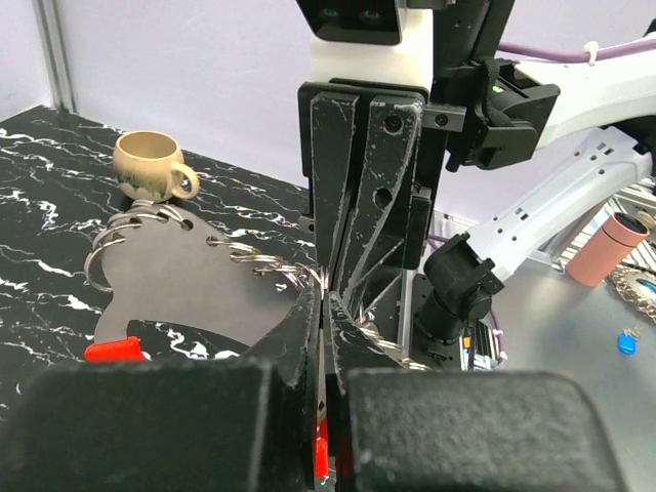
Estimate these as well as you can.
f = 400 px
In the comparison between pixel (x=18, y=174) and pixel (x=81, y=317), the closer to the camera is pixel (x=81, y=317).
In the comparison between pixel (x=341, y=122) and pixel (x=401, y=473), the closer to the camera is pixel (x=401, y=473).
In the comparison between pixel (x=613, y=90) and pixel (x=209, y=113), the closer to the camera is pixel (x=613, y=90).
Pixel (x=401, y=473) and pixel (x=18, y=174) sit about 76.0 cm from each other.
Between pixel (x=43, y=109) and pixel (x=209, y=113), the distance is 31.3 cm.
